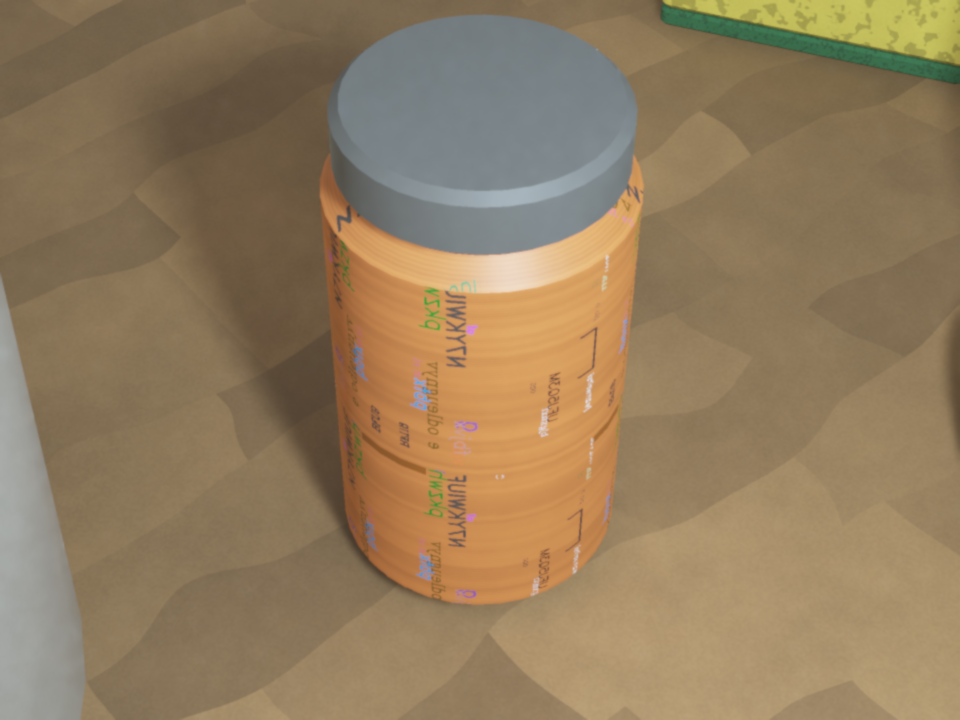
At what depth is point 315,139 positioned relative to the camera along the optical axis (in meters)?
0.490

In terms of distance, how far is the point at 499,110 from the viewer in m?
0.303

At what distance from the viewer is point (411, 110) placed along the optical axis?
303 millimetres

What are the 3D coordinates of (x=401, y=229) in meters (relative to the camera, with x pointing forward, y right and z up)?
(0.296, -0.014, 0.023)

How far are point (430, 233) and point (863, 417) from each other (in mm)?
163

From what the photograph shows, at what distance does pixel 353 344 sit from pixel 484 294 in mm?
38

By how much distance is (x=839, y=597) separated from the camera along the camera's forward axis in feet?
1.233

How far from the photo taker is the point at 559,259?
0.989 ft

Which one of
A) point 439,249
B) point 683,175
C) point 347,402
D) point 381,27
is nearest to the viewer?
point 439,249

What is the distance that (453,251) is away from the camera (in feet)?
0.969

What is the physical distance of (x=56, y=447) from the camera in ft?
1.330

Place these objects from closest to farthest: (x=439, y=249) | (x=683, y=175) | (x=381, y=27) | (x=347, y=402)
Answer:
(x=439, y=249)
(x=347, y=402)
(x=683, y=175)
(x=381, y=27)

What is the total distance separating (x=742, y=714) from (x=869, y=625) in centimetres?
3.8

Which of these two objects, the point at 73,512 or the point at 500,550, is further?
the point at 73,512

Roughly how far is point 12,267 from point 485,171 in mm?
204

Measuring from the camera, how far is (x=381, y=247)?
303 millimetres

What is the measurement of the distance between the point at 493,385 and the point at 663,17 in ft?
0.814

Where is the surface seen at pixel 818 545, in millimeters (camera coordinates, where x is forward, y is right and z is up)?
(386, 78, -43)

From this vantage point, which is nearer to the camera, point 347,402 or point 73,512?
point 347,402

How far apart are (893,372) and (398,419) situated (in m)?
0.155

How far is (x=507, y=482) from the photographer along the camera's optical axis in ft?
1.107

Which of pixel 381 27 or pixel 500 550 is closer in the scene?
pixel 500 550

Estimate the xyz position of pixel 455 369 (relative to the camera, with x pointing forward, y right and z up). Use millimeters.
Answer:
(314, -5, -2)
